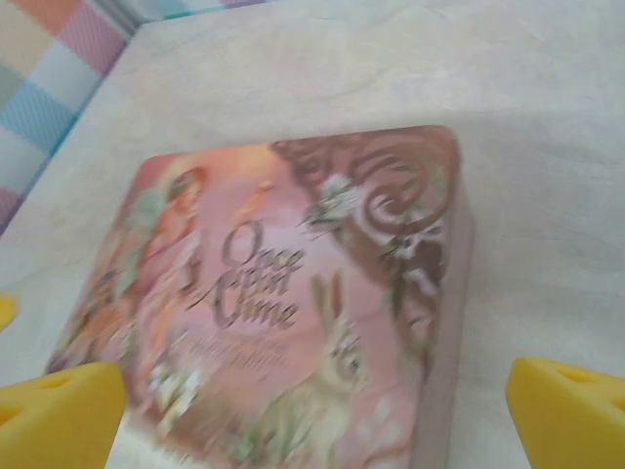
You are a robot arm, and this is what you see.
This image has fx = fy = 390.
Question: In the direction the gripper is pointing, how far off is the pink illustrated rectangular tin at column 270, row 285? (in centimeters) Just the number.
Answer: 9.6

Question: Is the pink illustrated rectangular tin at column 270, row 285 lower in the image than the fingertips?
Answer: no

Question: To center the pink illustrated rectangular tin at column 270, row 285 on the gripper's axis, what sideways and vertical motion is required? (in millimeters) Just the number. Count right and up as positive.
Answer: [-21, -36]

